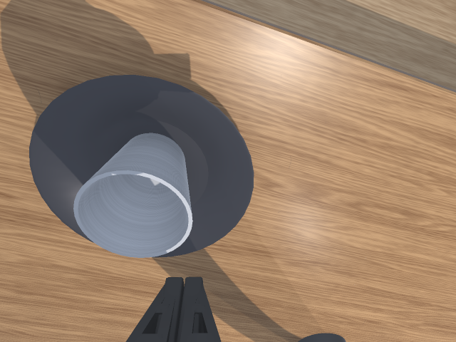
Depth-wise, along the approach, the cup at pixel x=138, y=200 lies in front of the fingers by 0.147 meters.
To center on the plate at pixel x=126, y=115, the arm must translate left.
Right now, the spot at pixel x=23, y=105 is 0.238 meters from the gripper tips.
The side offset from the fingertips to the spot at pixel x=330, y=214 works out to 0.137 meters to the right.
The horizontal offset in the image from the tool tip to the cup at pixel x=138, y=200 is 0.067 meters to the left.
